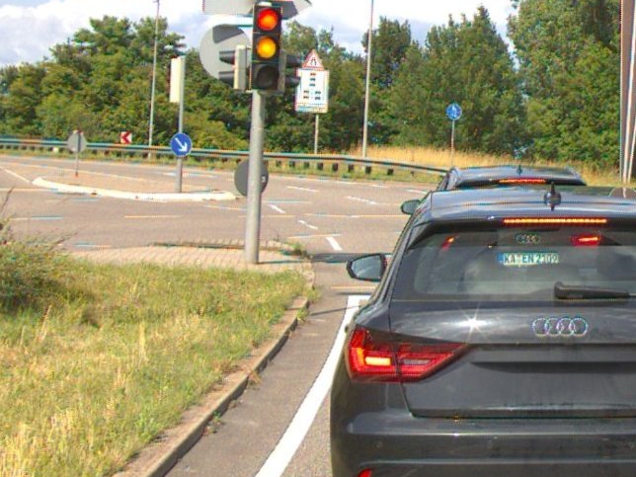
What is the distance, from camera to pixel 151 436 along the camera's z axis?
8523mm

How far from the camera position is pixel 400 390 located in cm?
574

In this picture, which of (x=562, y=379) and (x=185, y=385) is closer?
(x=562, y=379)

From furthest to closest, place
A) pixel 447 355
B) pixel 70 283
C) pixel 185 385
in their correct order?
pixel 70 283 → pixel 185 385 → pixel 447 355

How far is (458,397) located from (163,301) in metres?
9.86

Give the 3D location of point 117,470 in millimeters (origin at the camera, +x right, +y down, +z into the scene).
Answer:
(-920, 1029, 7735)

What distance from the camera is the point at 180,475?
26.6 ft

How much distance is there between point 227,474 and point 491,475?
265cm

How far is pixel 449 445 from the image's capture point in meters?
5.62

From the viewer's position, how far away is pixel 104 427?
27.7ft

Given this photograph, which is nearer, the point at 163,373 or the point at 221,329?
the point at 163,373

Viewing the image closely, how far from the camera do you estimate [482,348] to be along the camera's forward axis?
18.7ft

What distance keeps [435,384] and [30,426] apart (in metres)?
3.31

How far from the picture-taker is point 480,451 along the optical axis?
18.8ft

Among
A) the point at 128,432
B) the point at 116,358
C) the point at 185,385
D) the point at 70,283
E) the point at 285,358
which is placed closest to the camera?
the point at 128,432

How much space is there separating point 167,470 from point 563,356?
113 inches

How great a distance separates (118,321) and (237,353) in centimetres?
212

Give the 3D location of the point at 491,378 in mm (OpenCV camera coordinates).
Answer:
(610, 472, 5629)

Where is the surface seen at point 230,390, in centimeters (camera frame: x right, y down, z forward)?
(-55, 93, 1055)

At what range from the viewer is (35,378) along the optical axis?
10152 mm

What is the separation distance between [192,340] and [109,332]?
86 cm

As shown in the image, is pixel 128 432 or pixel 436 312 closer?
pixel 436 312

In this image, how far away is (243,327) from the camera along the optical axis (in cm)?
1349
